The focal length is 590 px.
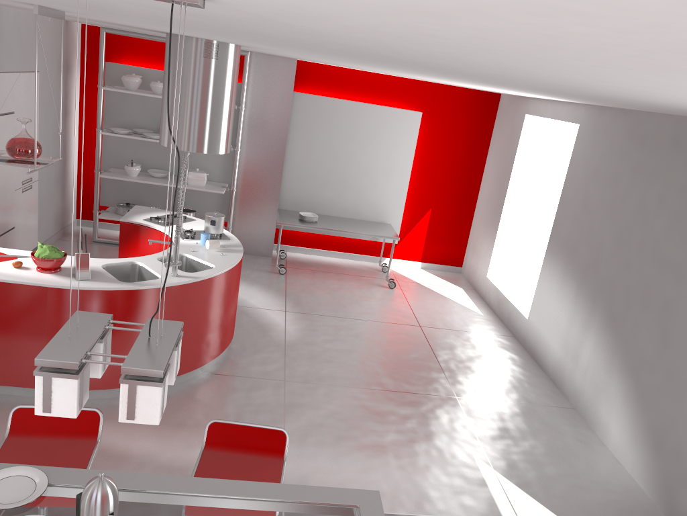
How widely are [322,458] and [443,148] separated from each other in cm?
531

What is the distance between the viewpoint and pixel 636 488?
431 cm

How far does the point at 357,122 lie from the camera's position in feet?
25.4

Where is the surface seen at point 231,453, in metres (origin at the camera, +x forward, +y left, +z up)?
(2.78, 0.52, -0.91)

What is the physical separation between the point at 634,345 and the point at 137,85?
591cm

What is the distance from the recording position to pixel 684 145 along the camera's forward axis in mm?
4314

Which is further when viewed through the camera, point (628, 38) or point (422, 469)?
point (422, 469)

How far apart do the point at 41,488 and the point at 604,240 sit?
467 centimetres

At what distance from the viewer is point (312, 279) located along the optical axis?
24.8 ft

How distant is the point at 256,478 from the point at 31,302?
226 centimetres

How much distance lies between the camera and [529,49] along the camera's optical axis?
130 cm

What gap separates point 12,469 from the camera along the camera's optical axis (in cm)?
207

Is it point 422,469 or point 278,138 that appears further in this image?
point 278,138

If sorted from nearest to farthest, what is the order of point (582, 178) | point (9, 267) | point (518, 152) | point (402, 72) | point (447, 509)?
1. point (447, 509)
2. point (9, 267)
3. point (402, 72)
4. point (582, 178)
5. point (518, 152)

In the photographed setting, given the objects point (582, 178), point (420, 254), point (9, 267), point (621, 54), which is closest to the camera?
point (621, 54)

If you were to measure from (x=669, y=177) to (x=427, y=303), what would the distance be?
344cm

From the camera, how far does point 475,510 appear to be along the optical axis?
150 inches

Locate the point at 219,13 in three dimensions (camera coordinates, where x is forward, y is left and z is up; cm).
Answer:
(175, 37, 72)

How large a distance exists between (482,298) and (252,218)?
10.6ft

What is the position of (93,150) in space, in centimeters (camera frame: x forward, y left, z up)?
(785, 330, 142)

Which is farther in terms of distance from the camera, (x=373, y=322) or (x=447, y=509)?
(x=373, y=322)

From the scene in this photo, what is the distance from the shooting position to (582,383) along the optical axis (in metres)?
5.26

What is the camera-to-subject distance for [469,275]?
8.47 m
